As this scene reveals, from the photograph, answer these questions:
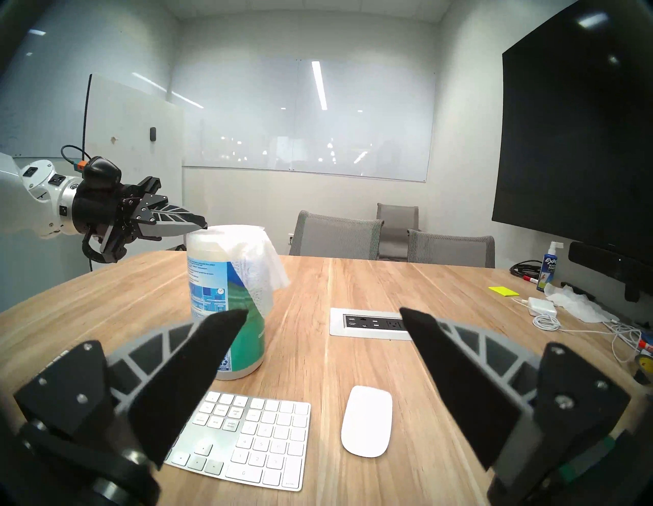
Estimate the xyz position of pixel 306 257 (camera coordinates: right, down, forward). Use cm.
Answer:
(-6.8, 4.5, 104.1)

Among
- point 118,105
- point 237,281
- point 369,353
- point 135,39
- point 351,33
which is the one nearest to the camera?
point 237,281

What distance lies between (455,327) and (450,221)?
222.8 cm

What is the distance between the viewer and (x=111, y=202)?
0.268m

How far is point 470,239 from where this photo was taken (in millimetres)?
1144

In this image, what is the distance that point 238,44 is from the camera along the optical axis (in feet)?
8.000

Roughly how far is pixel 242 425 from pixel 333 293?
1.481 feet

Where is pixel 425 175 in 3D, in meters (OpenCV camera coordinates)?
(1.107, -0.776, 2.610)

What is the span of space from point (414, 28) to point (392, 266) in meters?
2.853

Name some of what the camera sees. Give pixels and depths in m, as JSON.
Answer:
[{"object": "mouse", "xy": [367, 420], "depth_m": 0.276}]

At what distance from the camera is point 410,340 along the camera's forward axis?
0.481m

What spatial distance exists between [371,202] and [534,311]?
220.9 cm

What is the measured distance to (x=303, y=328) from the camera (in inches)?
19.80

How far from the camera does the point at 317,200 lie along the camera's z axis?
274.5 cm

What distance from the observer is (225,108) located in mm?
2596

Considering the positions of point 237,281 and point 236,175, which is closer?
point 237,281

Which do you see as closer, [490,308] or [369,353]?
[369,353]

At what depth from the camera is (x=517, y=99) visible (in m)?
1.023
